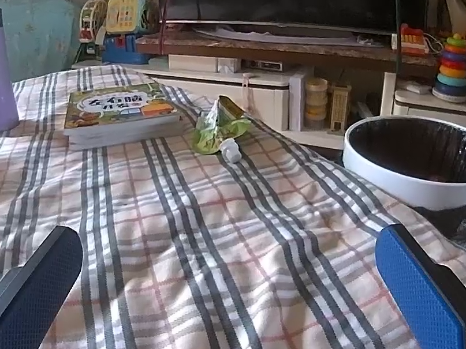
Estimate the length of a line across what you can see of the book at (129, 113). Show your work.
True size ≈ 15.4 cm
Edge pixels: (64, 122), (175, 107)
Size in the image = √((175 - 64)² + (122 - 107)²) = 112 px
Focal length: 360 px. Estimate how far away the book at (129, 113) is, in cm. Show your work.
Depth = focal length · true size / size in the image = 360 · 15.4 / 112 = 49.5 cm
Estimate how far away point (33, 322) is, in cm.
6.3
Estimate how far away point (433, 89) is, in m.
1.14
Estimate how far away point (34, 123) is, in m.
0.50
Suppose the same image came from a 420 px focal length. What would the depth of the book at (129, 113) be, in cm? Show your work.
Depth = focal length · true size / size in the image = 420 · 15.4 / 112 = 57.8 cm
